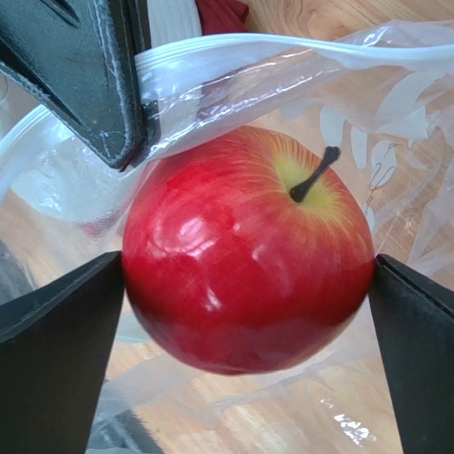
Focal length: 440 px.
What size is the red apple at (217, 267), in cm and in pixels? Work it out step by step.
Physical size ~ 7.6 cm
Edge pixels: (131, 303), (359, 208)
Apparent size = sqrt((359 - 131)**2 + (303 - 208)**2) = 247 px
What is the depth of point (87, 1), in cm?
10.6
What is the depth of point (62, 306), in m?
0.103
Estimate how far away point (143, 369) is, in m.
0.398
